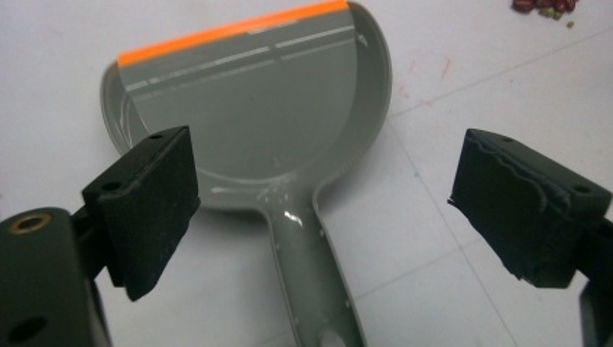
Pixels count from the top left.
Relative to the camera, the dustpan handle @ (311,282) sits at a depth of 144 millimetres.
Of the surface at (538,317) and the surface at (408,31), nearest the camera position is the surface at (538,317).
The surface at (359,161) appears at a camera distance of 195 millimetres.
By my estimate, the surface at (237,39) is 226 millimetres from the camera.
By my estimate, the surface at (58,88) is 210 millimetres from the camera.
In this image, the depth of the surface at (486,279) is roughly 171 millimetres.
